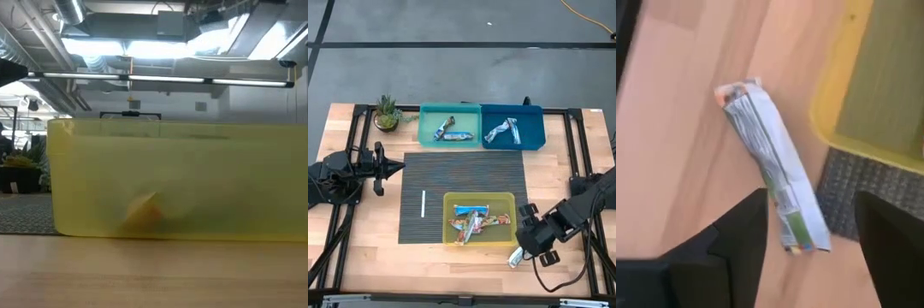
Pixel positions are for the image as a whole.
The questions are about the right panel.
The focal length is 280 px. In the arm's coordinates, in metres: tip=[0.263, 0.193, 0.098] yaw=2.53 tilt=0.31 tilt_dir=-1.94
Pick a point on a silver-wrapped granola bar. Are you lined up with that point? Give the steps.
Silver-wrapped granola bar: at (771, 162)
Spot straight below the gripper: (813, 167)
Gap right in the image: about -0.031 m
Gap up in the image: about 0.004 m
Image right, in the arm's axes = (cos(yaw), sin(yaw)) = (cos(2.53), sin(2.53)) = (-0.819, 0.574)
Image up, in the arm's axes = (-sin(yaw), cos(yaw)) = (-0.574, -0.819)
Move = gap right * image right + gap up * image up = -0.031 * (-0.819, 0.574) + 0.004 * (-0.574, -0.819) = (0.023, -0.021) m
New position = tip + move = (0.263, 0.193) + (0.023, -0.021) = (0.286, 0.172) m
Distance to move = sqrt(0.023^2 + (-0.021)^2) = 0.031 m
Lined up (within 0.02 m)? 0.031 >= 0.02, so no
